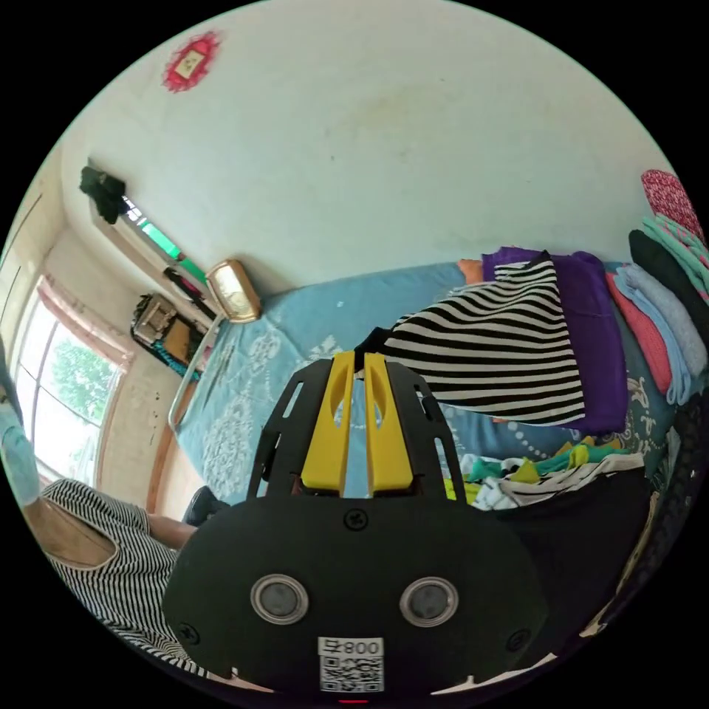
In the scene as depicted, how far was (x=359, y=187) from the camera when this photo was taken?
0.606 metres

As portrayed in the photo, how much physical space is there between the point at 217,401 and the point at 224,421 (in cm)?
22.1

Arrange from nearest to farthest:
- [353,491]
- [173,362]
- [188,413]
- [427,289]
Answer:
[353,491], [427,289], [188,413], [173,362]

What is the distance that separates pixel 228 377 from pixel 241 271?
69.5 cm

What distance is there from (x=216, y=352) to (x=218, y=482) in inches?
41.38

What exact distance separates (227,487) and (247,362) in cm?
70.4

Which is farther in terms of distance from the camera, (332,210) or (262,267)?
(262,267)

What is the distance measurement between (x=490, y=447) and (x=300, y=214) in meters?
1.091

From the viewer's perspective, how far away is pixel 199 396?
1.306 m

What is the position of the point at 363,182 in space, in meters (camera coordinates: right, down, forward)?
(0.029, -0.629, 0.584)

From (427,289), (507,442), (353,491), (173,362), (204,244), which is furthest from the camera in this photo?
(173,362)

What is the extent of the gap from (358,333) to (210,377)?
1251 millimetres

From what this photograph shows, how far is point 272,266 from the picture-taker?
1.127 m

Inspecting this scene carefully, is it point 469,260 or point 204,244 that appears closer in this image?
point 469,260

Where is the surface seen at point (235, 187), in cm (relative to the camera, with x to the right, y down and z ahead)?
(-55.4, -78.7, 66.2)

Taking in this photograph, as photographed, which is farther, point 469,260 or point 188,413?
point 188,413

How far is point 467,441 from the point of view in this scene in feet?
1.509

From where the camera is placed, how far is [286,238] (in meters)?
0.913

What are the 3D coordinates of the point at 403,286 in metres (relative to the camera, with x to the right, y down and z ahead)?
(0.202, -0.301, 0.826)

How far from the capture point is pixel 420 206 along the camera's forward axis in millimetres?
610

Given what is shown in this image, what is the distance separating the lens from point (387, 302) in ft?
2.710

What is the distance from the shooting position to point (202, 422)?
1118 mm

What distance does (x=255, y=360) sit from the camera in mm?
1113
